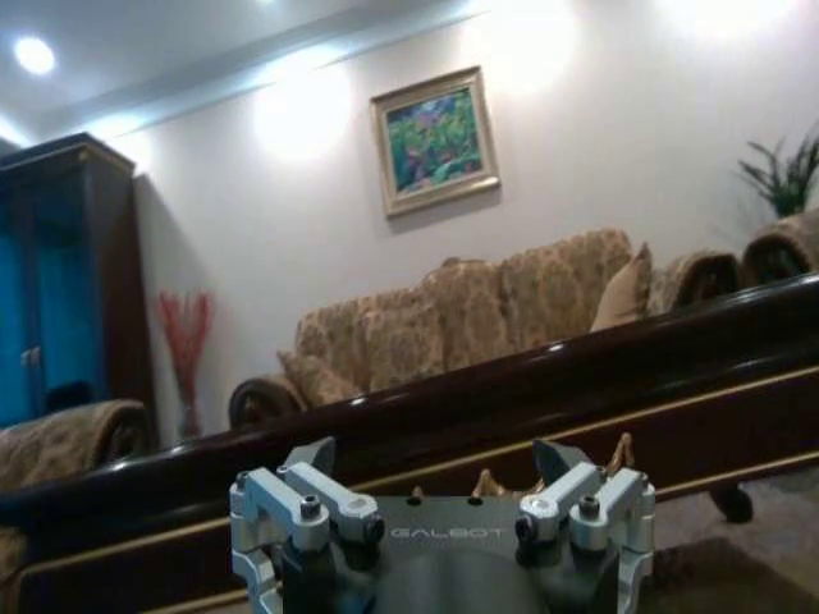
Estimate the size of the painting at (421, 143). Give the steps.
Actual size ≈ 76.1 cm
Opposite edges: (379, 151), (490, 132)
Size in pixels = √((490 - 379)² + (151 - 132)²) = 113 px
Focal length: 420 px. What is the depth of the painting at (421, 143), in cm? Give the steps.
Distance = focal length · actual size / size in pixels = 420 · 76.1 / 113 = 282.8 cm
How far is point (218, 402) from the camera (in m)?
2.828
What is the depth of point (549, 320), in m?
2.320
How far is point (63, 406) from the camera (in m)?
2.550
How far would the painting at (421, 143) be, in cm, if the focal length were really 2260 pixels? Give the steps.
Distance = focal length · actual size / size in pixels = 2260 · 76.1 / 113 = 1522.0 cm
